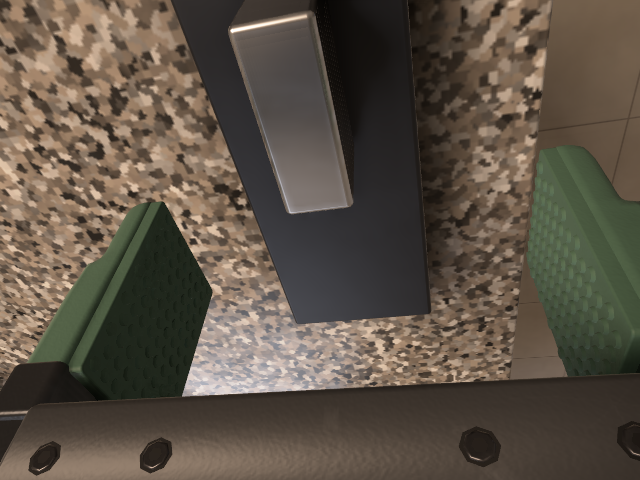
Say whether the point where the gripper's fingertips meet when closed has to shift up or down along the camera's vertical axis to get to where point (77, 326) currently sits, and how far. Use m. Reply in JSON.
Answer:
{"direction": "down", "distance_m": 0.020}

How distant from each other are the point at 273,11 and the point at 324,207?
0.06m

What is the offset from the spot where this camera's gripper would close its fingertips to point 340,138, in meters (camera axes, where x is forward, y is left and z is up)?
(0.003, 0.002, 0.026)

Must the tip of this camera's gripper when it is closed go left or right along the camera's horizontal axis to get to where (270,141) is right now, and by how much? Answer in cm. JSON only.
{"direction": "left", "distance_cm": 2.2}

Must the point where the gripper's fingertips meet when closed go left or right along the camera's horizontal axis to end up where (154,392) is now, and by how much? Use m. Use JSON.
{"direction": "left", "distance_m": 0.048}

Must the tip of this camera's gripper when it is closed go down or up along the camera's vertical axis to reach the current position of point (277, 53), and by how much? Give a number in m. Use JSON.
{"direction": "up", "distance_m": 0.043}

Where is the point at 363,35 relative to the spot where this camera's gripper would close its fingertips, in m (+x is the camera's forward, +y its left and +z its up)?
(0.015, -0.005, 0.060)

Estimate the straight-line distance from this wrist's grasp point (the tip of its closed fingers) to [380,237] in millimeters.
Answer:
73

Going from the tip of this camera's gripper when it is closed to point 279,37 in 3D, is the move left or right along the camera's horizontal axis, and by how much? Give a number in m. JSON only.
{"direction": "left", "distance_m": 0.018}

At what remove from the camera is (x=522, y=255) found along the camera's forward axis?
0.24 meters

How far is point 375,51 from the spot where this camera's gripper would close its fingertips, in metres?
0.06

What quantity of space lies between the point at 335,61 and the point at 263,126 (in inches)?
1.26

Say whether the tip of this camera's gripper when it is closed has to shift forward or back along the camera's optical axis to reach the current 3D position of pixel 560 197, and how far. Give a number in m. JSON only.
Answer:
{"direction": "back", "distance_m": 0.033}

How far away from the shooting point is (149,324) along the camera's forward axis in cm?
11.4

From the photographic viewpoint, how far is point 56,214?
24.3cm

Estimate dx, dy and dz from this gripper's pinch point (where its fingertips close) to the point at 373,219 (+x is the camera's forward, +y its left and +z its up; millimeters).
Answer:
(65, -14, 6)

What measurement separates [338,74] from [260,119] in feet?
0.11

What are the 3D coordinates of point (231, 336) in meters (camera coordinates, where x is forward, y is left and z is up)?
(0.307, 0.057, -0.062)

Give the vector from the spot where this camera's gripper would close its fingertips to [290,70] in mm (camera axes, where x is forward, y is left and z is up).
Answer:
(-12, 16, 40)

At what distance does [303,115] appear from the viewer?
0.13m
